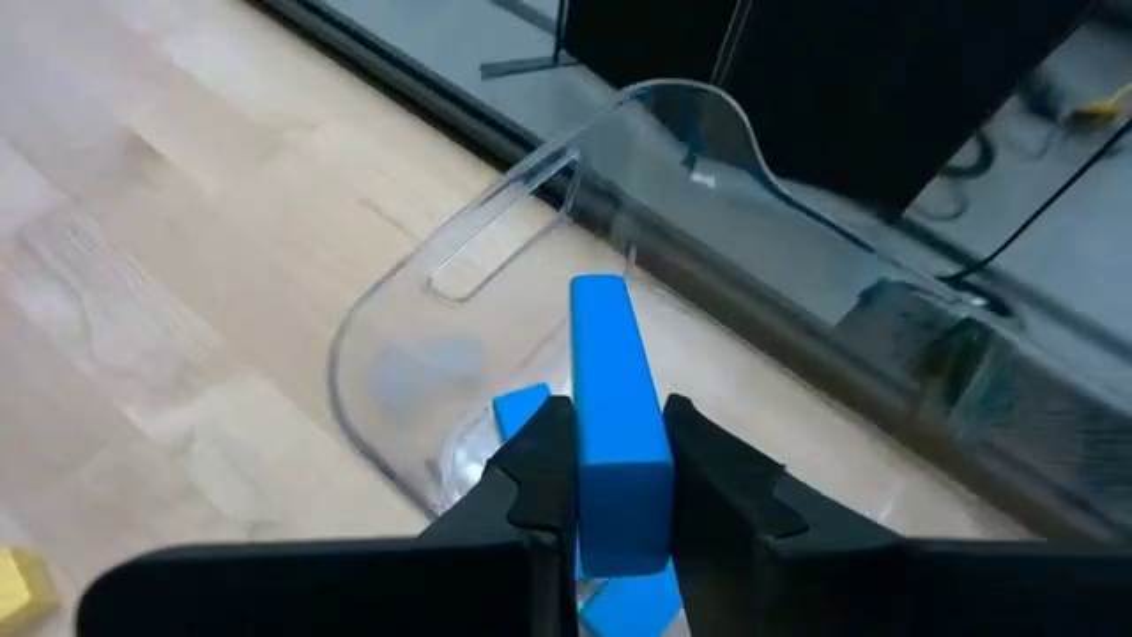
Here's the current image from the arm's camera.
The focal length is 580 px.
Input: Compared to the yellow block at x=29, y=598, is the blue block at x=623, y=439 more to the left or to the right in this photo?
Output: Right
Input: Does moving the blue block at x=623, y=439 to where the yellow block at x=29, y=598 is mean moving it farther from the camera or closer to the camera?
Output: Farther
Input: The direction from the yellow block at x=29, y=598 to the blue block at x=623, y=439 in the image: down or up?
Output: Up
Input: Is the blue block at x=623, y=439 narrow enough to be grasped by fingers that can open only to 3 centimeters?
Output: Yes
